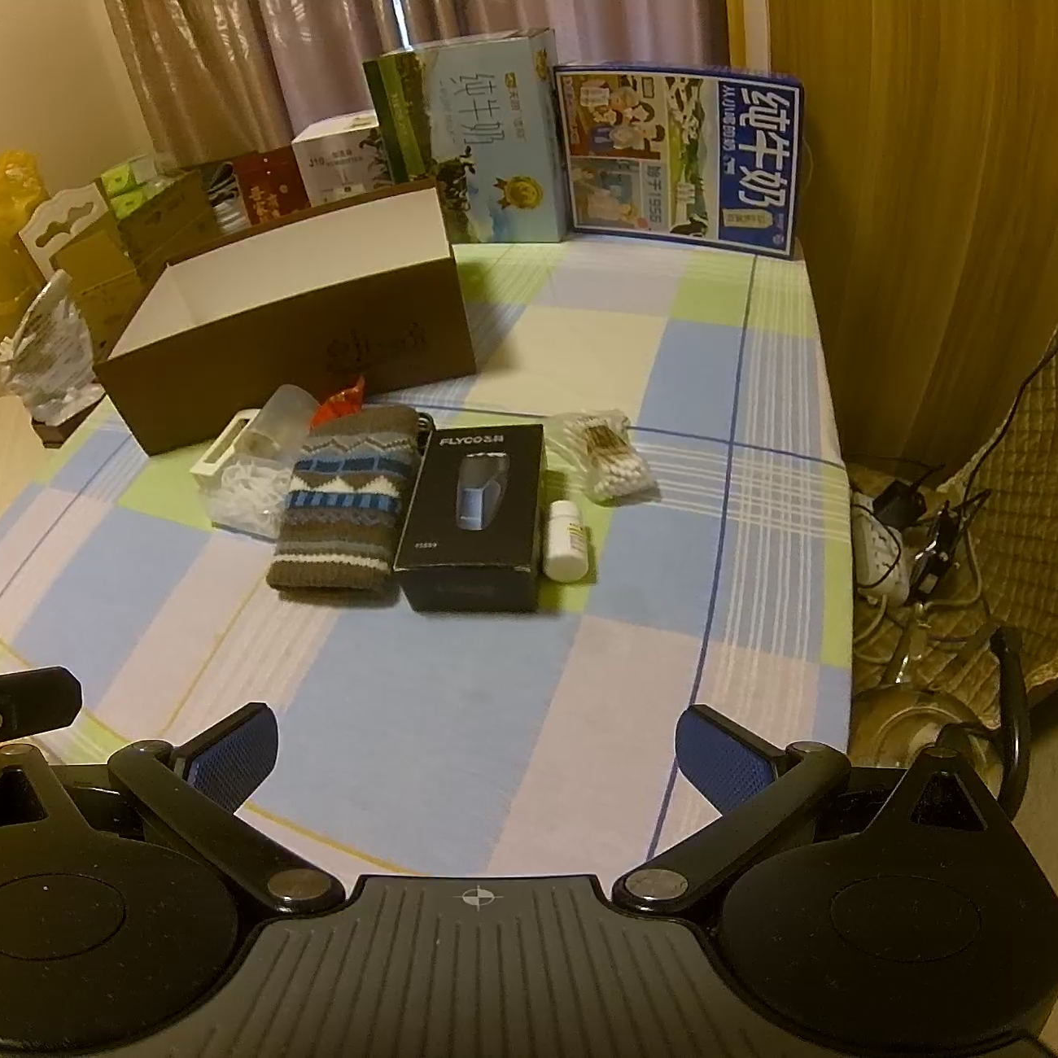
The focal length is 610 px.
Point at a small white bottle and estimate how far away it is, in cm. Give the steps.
Position in the image: (566, 563)
Edge pixels: (564, 582), (571, 501)
Size in pixels = sqrt((571 - 564)**2 + (582 - 501)**2) = 81 px
Real size ~ 5.1 cm
Depth = focal length * real size / size in pixels = 610 * 5.1 / 81 = 38.4 cm
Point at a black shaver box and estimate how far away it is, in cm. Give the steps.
Position in the image: (471, 534)
Edge pixels: (406, 515), (541, 519)
Size in pixels = sqrt((541 - 406)**2 + (519 - 515)**2) = 135 px
Real size ~ 8.2 cm
Depth = focal length * real size / size in pixels = 610 * 8.2 / 135 = 37.1 cm
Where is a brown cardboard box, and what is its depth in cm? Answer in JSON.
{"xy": [326, 295], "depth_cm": 44.2}
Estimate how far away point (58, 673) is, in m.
0.150
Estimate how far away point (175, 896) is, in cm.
5.0
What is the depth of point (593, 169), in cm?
60.7
